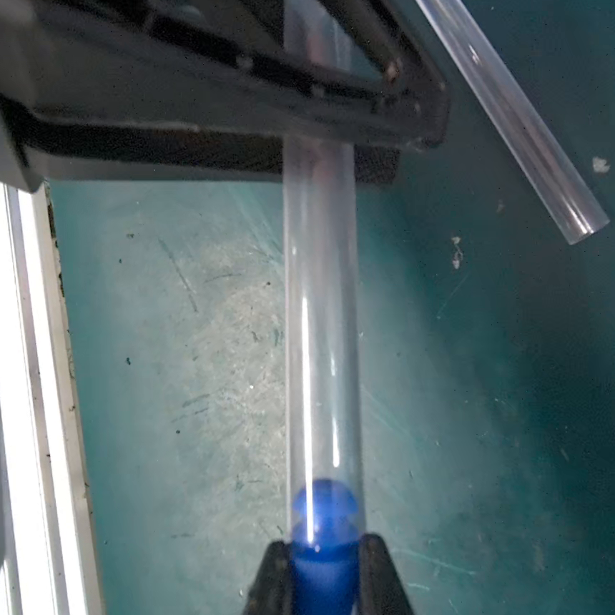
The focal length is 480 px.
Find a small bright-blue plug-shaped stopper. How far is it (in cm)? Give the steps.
Pixel: (320, 587)
Opposite edges: (291, 554), (358, 557)
Size in pixels = √((358 − 291)² + (557 − 554)²) = 67 px
True size ≈ 1.2 cm
Depth = focal length × true size ÷ size in pixels = 480 × 1.2 ÷ 67 = 8.6 cm
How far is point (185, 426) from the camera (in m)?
0.23
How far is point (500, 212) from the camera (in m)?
0.19
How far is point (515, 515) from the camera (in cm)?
18.0
